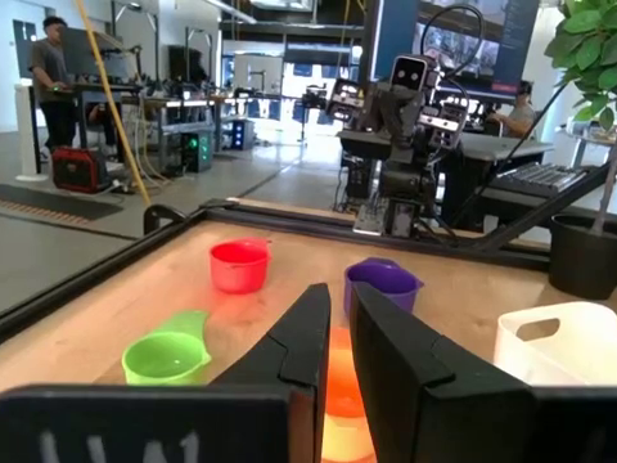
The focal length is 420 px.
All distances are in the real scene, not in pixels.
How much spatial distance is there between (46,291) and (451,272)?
1.820ft

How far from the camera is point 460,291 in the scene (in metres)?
0.59

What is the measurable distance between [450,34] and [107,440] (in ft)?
4.59

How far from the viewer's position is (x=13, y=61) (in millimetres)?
5225

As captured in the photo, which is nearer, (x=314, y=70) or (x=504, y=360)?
(x=504, y=360)

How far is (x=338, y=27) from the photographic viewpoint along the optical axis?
4485mm

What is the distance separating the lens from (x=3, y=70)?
16.919 ft

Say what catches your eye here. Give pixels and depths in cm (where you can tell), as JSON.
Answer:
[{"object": "green cup", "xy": [167, 356], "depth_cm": 36.7}, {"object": "red cup", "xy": [239, 265], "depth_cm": 50.7}, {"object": "dark blue cup", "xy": [381, 283]}]

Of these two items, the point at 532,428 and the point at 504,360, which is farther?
the point at 504,360

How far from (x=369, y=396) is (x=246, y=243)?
19.16 inches

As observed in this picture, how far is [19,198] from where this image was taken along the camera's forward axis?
356.6 cm

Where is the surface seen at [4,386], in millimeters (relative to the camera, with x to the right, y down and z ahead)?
(-253, 129, 336)

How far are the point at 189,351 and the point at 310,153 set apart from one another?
4950mm

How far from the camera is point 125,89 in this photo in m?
4.00

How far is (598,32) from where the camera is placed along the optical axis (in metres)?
0.50

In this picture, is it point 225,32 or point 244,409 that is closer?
point 244,409

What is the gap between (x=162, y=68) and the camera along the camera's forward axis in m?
4.47

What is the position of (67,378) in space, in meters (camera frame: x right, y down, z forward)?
(-0.208, 0.127, 0.351)
